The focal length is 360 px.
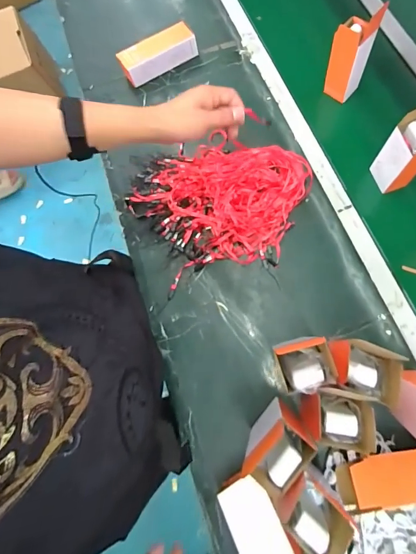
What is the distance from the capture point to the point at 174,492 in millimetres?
1464

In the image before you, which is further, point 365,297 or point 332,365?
point 365,297

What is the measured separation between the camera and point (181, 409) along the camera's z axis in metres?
0.690

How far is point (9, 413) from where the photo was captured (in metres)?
0.318

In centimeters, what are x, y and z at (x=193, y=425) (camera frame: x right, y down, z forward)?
(-0.8, 21.8, 68.7)

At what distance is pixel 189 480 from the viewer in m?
1.471

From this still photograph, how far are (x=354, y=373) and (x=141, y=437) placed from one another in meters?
0.266

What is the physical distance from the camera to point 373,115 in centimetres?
70.7

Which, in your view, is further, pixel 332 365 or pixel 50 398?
pixel 332 365

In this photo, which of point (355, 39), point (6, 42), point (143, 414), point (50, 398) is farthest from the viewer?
point (6, 42)

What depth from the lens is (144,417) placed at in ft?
1.519

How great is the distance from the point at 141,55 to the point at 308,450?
0.791 m

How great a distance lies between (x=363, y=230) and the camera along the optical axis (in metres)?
0.695

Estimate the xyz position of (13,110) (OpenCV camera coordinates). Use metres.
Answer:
(-0.214, -0.196, 0.411)

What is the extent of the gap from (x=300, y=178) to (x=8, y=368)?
22.06 inches

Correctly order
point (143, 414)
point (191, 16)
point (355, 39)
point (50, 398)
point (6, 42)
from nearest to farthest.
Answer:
point (50, 398)
point (143, 414)
point (355, 39)
point (191, 16)
point (6, 42)

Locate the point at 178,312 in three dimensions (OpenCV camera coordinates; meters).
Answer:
(-0.040, 0.045, 0.717)

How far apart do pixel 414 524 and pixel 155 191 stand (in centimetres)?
67.5

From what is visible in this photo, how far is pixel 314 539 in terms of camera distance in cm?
48.6

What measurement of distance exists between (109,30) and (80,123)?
632 mm

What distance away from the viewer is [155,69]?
0.771 metres

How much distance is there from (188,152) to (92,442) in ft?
1.847

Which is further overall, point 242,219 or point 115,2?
point 115,2
